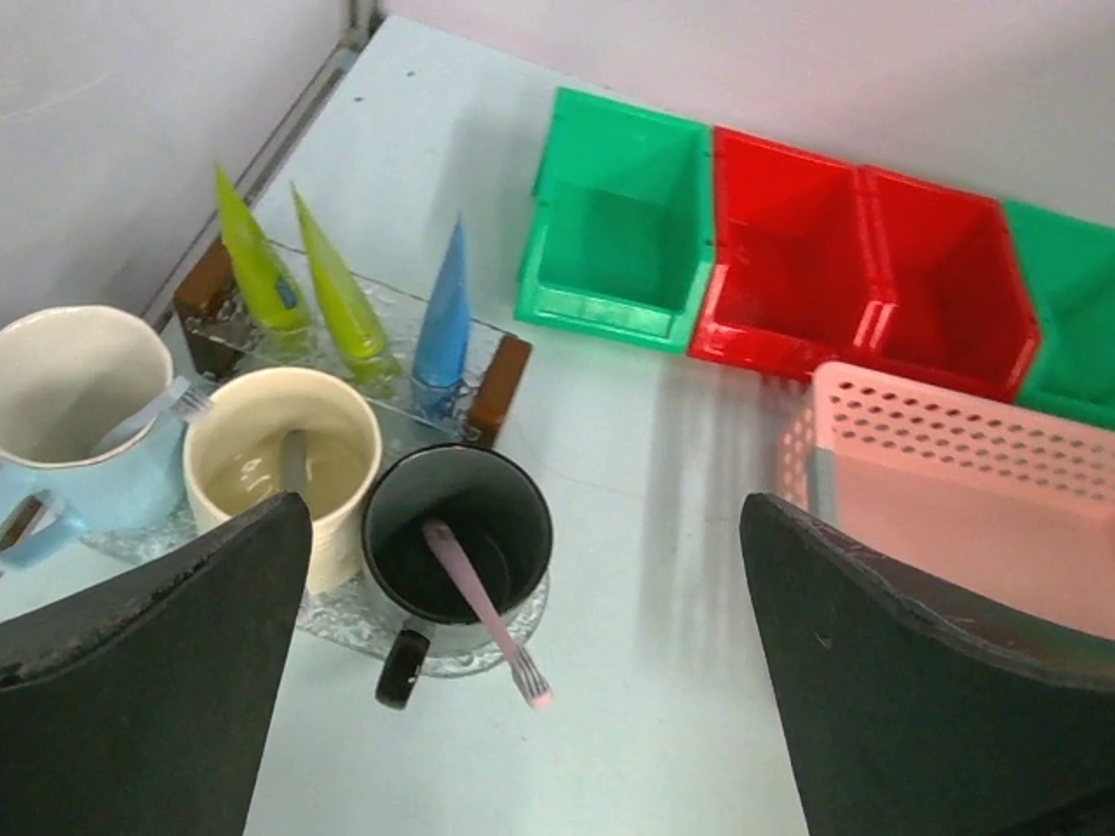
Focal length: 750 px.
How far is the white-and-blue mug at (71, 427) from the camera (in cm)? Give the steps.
True span ~ 11.0 cm
Endpoints: (69, 542), (75, 307)
Apparent span = sqrt((75 - 69)**2 + (542 - 307)**2) = 235 px
Distance from the camera = focal length * true span / apparent span = 750 * 11.0 / 235 = 35.1 cm
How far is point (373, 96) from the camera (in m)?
0.624
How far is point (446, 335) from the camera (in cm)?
38.5
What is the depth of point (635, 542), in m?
0.466
